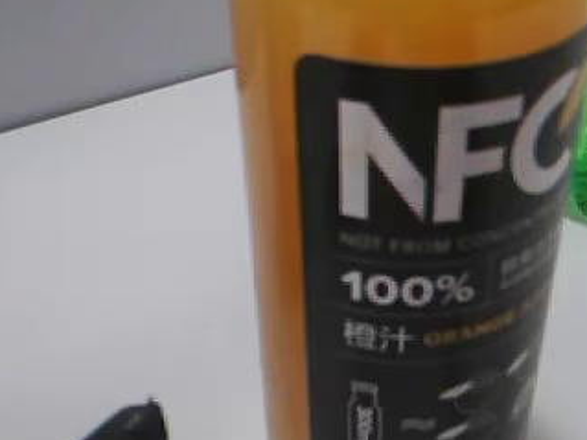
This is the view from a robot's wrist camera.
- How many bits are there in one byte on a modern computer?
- Eight bits
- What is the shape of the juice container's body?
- The body of the container is roughly cylindrical.
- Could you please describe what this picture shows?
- The picture shows a close view of an orange juice container with a black label on a white surface, with part of a bright green object at the right edge and a dark shape at the bottom left.
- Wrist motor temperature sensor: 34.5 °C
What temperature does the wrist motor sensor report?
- 34.5 °C
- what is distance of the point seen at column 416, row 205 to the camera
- 12 centimeters.
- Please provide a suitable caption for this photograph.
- A bottle of orange juice with a black label stands on a white surface.
